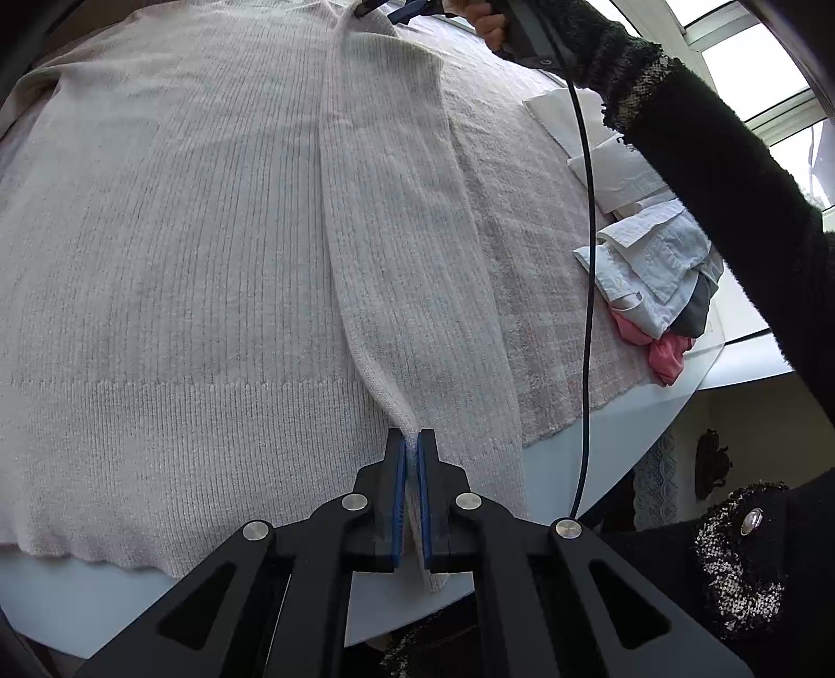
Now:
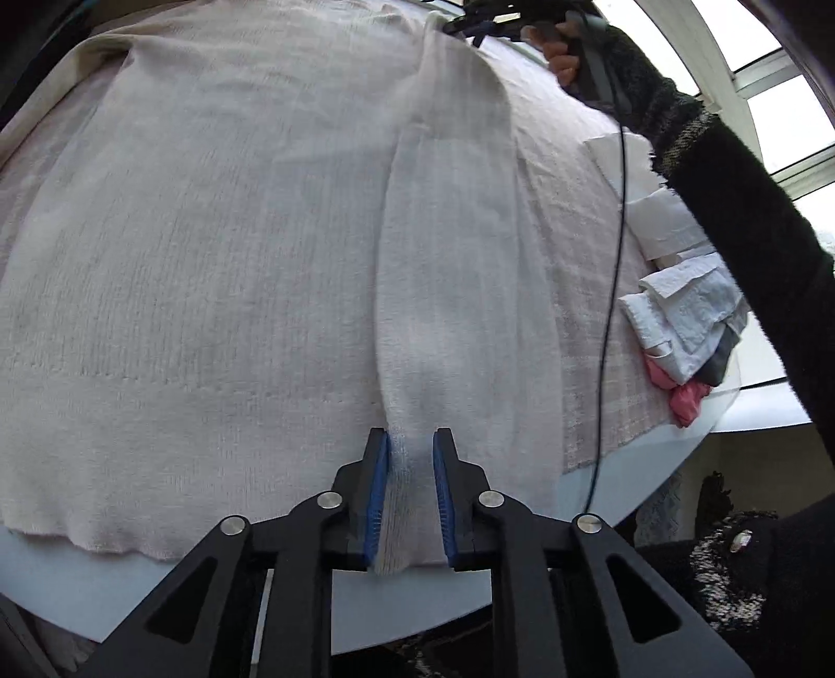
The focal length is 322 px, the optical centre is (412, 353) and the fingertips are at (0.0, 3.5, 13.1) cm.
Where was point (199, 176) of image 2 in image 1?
[104, 182]
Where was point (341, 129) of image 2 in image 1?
[248, 116]
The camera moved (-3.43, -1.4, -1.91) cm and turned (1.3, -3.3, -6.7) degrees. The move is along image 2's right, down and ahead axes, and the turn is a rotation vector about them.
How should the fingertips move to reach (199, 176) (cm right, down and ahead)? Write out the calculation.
In image 1: (104, 182)
Lens distortion: too large to triangulate
Estimated depth ≈ 11.8 cm
Right of the camera ≈ -10.8 cm
Down from the camera ≈ -9.0 cm
Offset = (right, down, depth) − fingertips = (-10.8, -9.0, 11.8) − (0.0, 3.5, 13.1) = (-10.8, -12.5, -1.3) cm
Between the fingers? no
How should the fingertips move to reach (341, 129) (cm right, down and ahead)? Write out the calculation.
In image 1: (248, 116)
Lens distortion: too large to triangulate
Estimated depth ≈ 16.1 cm
Right of the camera ≈ -4.5 cm
Down from the camera ≈ -14.0 cm
Offset = (right, down, depth) − fingertips = (-4.5, -14.0, 16.1) − (0.0, 3.5, 13.1) = (-4.5, -17.5, 3.0) cm
Between the fingers? no
